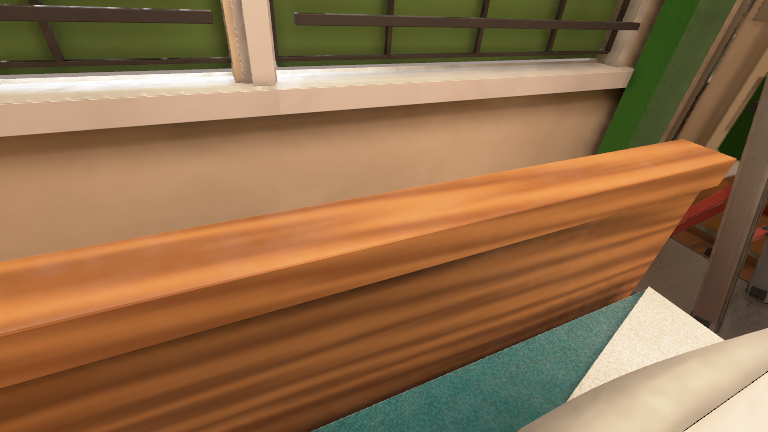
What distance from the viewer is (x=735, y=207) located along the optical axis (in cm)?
105.0

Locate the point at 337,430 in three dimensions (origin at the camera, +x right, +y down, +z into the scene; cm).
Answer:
(-6.8, 31.6, 51.6)

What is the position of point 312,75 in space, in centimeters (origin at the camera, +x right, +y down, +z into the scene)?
(-22.1, -43.4, 108.2)

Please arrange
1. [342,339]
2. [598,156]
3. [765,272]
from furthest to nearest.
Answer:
[765,272] → [598,156] → [342,339]

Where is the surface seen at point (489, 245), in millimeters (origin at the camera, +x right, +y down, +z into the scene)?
(144, 40, 478)

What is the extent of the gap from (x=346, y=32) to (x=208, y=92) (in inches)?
18.18

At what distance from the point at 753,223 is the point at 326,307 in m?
1.299

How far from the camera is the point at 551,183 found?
53.3 centimetres

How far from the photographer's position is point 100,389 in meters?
0.362

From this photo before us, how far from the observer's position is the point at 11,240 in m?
0.943

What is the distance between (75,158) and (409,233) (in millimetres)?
976

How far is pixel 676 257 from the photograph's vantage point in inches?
60.12

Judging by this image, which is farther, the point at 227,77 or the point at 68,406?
the point at 227,77

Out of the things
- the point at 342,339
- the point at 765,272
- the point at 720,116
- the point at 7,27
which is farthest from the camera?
the point at 720,116

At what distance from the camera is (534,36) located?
1381mm

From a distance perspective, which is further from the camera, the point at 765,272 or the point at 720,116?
the point at 720,116

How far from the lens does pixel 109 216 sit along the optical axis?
1.013 metres

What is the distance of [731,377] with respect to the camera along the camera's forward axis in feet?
0.743

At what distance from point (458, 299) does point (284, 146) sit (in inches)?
31.15

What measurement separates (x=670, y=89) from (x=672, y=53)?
17.6 centimetres

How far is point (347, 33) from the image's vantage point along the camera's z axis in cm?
108.7

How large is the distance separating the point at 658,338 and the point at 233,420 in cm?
76.9

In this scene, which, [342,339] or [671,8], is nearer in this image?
[342,339]
